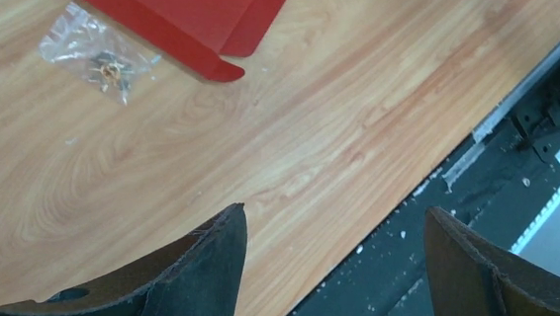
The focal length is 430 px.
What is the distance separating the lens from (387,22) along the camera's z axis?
36.8 cm

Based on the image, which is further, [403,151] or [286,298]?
[403,151]

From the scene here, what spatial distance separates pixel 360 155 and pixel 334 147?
25mm

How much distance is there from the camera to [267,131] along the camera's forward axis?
338mm

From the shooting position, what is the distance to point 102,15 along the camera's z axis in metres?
0.308

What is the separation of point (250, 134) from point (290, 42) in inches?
3.17

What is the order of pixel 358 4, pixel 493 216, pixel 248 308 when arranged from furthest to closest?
1. pixel 493 216
2. pixel 358 4
3. pixel 248 308

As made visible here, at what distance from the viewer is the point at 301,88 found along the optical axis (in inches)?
13.62

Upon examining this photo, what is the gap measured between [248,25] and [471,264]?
28.0 cm

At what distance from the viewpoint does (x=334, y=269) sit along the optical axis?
0.354m

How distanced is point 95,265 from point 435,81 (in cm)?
31.3

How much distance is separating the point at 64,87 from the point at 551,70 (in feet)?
1.455

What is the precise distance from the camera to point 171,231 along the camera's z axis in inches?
12.52

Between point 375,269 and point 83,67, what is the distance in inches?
10.58

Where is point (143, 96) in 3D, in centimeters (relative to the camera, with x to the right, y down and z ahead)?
(-9.4, -4.3, 31.4)

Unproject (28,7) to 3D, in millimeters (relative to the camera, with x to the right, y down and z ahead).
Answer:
(-159, -97, 296)

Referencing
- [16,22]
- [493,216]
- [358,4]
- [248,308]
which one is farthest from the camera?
[493,216]

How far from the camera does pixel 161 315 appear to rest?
0.260ft

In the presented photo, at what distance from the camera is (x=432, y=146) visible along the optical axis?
0.380m

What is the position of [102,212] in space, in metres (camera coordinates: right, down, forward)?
(-0.119, 0.037, 0.307)

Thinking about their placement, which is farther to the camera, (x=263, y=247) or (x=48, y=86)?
(x=263, y=247)

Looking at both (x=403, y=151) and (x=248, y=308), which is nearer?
(x=248, y=308)

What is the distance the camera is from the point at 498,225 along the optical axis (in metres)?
0.391
